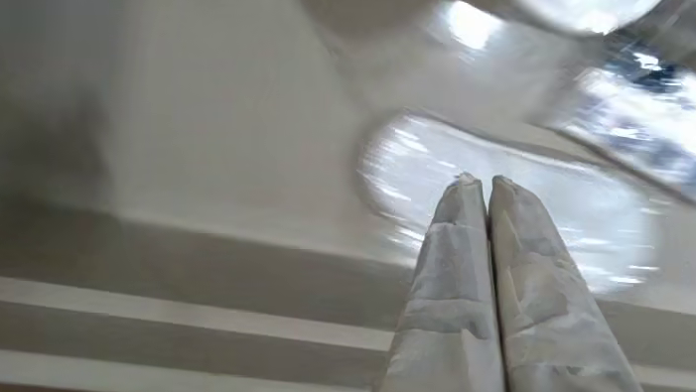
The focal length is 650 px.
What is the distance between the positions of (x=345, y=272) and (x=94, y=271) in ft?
0.636

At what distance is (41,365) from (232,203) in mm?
227

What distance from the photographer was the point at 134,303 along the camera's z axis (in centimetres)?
41.5

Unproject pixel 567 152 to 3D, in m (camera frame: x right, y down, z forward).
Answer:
(0.199, -0.039, 0.565)

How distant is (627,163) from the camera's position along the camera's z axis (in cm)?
54.8

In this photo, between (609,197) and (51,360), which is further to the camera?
(609,197)

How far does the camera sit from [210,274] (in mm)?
479

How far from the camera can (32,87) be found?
1.665 ft

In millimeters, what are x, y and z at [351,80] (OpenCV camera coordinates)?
(6, -96, 550)

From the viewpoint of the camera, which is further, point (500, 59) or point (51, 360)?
point (500, 59)

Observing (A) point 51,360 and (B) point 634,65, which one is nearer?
(A) point 51,360

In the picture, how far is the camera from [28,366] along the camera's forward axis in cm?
36.0

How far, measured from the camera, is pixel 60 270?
1.418 ft

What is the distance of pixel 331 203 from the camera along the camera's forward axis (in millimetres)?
567

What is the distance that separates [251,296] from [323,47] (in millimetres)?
217

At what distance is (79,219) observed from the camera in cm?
53.2

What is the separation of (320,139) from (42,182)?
0.221 metres

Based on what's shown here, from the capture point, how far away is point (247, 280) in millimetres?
482

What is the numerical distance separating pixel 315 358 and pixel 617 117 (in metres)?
0.329

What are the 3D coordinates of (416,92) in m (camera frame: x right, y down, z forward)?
(0.061, -0.088, 0.557)

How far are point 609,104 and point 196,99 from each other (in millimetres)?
343
